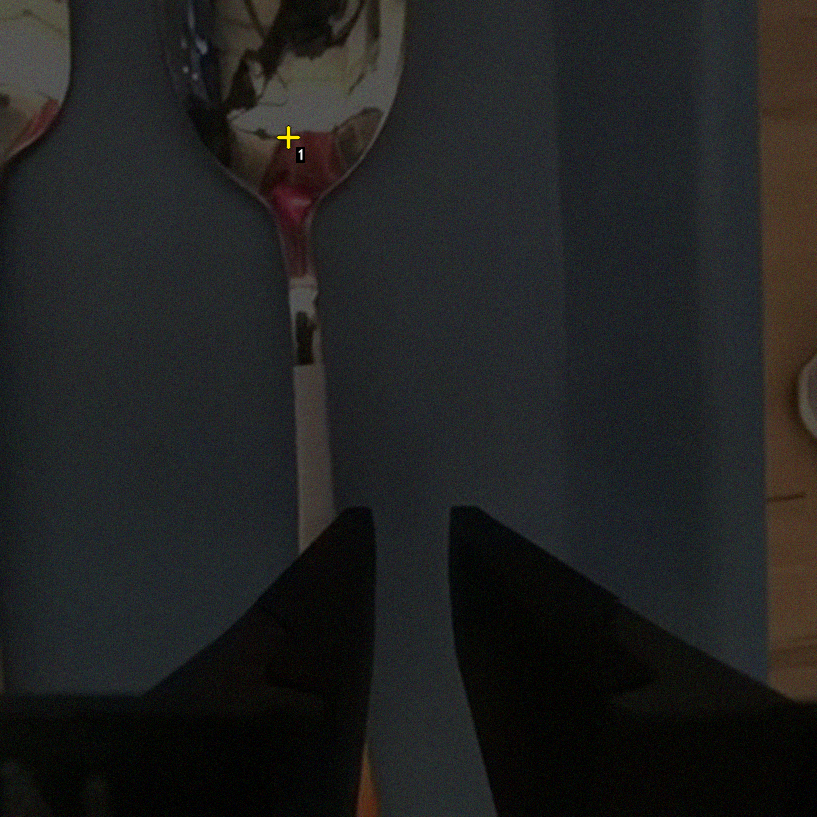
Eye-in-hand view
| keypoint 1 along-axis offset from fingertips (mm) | 16 |
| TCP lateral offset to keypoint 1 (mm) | 19 to the left |
